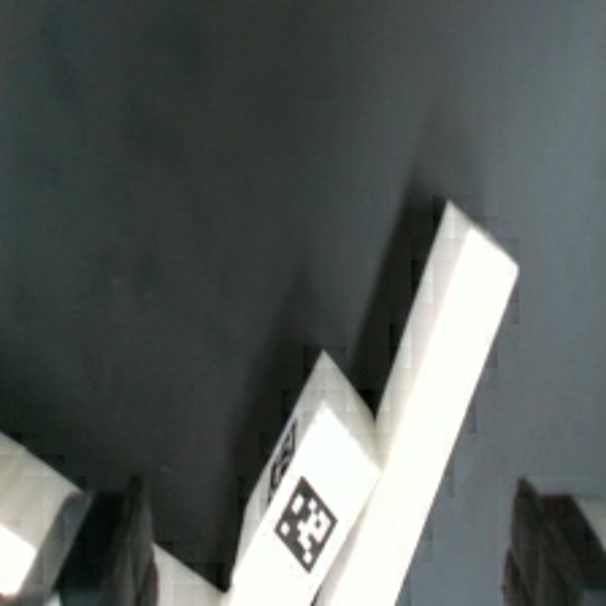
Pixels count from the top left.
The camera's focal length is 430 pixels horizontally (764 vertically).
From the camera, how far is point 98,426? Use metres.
0.210 metres
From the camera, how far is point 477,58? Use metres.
0.175 metres
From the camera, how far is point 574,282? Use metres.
0.190 metres
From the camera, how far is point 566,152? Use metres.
0.180 metres
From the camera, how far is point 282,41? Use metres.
0.176 metres
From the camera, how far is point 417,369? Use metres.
0.171 metres
